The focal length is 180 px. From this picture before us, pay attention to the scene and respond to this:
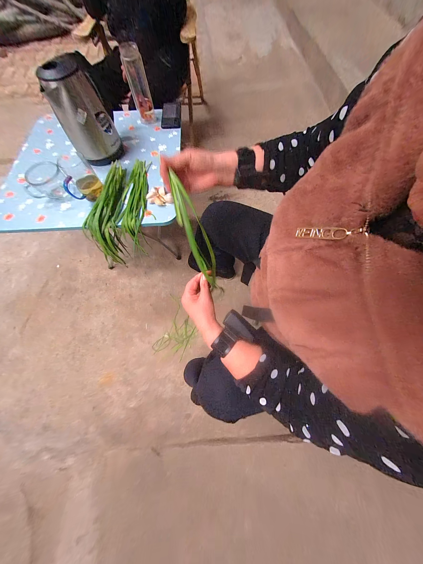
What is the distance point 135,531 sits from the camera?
60.1 centimetres

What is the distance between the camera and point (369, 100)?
18.3cm

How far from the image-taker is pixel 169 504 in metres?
0.63

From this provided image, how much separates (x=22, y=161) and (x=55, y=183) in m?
0.21

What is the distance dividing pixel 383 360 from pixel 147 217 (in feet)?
1.84

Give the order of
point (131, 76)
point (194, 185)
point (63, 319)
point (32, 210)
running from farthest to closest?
point (63, 319), point (131, 76), point (32, 210), point (194, 185)

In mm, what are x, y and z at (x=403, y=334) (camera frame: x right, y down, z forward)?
(145, 40, 135)

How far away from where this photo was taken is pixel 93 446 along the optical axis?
70.4cm

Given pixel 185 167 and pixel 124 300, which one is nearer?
pixel 185 167

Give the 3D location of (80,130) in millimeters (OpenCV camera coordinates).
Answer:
(-368, -425, 501)

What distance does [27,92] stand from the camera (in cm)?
134.8

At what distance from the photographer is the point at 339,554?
588 millimetres

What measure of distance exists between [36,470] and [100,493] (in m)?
0.25

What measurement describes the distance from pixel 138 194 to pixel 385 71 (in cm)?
54.2

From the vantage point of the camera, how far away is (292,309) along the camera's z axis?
225 millimetres

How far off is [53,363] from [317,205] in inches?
44.56

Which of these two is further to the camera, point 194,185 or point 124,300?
point 124,300

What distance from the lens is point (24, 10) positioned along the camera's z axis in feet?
4.09

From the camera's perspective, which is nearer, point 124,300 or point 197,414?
point 197,414

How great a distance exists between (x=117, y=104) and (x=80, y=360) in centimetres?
132.5

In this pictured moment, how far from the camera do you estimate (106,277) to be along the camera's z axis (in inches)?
38.54

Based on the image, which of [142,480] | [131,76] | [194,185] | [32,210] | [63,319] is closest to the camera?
[194,185]

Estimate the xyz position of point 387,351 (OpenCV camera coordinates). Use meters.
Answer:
(0.140, 0.055, 0.141)
